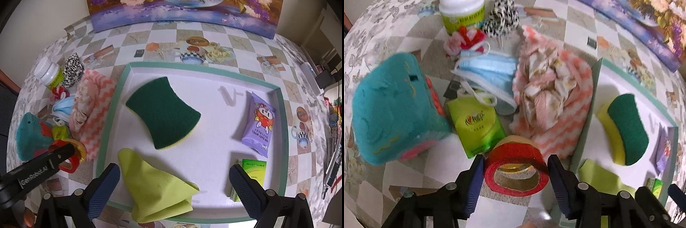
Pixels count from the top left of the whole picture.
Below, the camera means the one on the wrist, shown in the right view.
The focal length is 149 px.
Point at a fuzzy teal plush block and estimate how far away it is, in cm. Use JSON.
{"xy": [394, 111], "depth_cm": 7.7}
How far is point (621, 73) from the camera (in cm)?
18.4
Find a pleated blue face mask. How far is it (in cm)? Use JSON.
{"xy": [489, 74], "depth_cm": 16.2}
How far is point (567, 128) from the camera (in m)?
0.163
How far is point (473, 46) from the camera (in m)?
0.164
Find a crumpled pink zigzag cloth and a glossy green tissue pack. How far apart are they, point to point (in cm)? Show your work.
Crumpled pink zigzag cloth: at (568, 127), depth ≈ 16.3 cm
Glossy green tissue pack: at (479, 127), depth ≈ 14.5 cm
Offset in the image plane ≈ 9.7 cm
Depth offset = 16.3 - 14.5 = 1.8 cm
Distance = √(offset in the image plane² + depth offset²) = √(9.7² + 1.8²) = 9.9 cm
